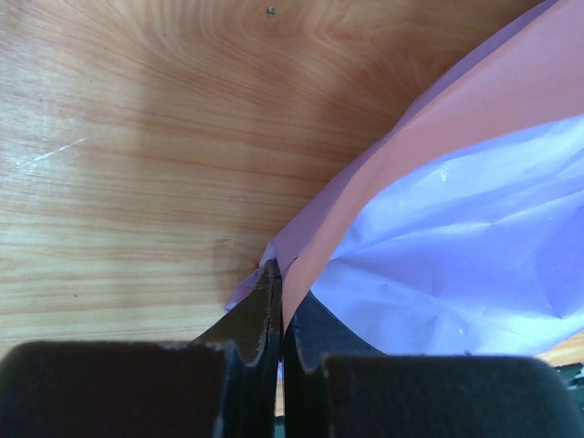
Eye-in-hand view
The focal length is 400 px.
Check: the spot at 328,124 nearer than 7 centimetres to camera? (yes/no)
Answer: no
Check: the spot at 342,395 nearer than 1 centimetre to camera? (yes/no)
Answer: no
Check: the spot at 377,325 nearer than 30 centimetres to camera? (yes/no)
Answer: yes
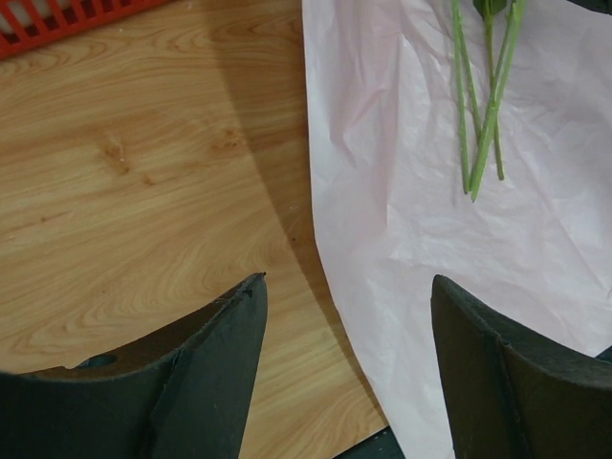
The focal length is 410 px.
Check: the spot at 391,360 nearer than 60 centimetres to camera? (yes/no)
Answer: yes
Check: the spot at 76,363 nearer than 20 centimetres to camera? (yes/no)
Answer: no
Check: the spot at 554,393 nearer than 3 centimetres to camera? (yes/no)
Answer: no
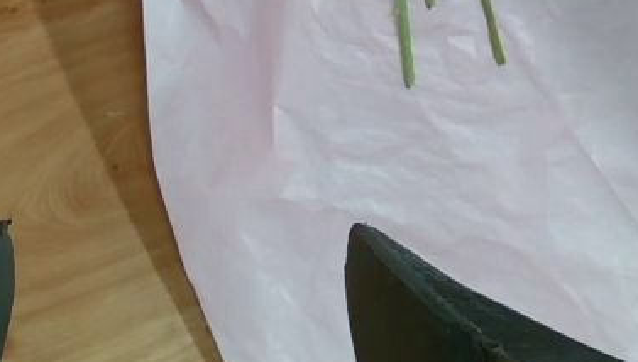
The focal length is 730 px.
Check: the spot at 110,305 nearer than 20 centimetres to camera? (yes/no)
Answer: no
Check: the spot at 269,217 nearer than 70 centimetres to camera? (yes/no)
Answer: yes
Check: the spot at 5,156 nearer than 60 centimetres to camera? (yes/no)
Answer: yes
